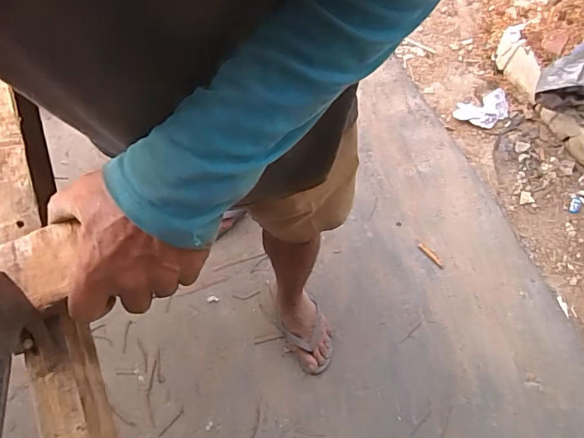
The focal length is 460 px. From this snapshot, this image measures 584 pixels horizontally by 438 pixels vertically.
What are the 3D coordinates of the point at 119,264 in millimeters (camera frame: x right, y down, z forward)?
(-119, 32, 338)

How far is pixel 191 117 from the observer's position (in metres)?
0.31

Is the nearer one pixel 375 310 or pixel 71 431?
pixel 71 431

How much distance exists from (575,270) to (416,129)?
2.000 ft

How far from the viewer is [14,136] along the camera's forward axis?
443mm

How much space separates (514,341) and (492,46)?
95.1cm

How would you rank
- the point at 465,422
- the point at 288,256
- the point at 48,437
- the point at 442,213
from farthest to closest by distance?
the point at 442,213
the point at 465,422
the point at 288,256
the point at 48,437

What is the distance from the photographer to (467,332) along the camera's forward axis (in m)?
1.13

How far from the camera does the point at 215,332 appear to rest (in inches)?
45.98

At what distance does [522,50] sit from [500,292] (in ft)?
2.45

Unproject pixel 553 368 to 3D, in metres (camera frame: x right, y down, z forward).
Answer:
(0.668, 0.382, 1.093)

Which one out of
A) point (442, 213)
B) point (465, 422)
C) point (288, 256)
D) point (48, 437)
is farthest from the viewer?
point (442, 213)

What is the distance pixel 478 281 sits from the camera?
3.848 ft

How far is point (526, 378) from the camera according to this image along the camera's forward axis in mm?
1087

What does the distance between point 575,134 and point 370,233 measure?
0.69 meters

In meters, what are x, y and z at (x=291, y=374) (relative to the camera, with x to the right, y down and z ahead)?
(0.002, 0.385, 1.135)

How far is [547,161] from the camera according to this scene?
51.81 inches

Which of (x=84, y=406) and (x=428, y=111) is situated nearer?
(x=84, y=406)

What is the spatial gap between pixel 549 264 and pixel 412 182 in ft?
1.47

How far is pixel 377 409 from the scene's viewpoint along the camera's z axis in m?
1.08

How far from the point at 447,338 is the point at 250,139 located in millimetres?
985

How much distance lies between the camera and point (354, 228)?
1.26 metres

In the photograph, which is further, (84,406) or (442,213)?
(442,213)
